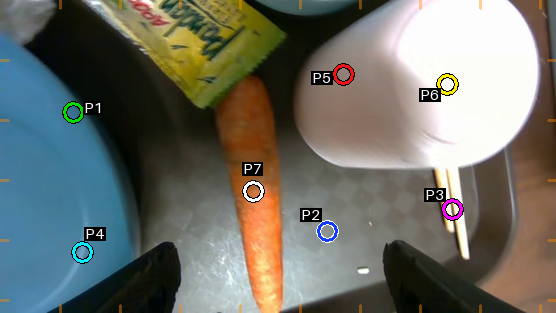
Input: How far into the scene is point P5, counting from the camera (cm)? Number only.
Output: 10.1
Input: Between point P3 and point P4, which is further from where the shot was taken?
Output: point P3
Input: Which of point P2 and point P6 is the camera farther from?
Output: point P2
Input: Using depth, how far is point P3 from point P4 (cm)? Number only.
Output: 22.0
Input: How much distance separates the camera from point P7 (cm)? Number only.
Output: 13.9
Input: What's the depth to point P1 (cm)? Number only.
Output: 14.0
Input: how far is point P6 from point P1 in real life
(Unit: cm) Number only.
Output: 16.4
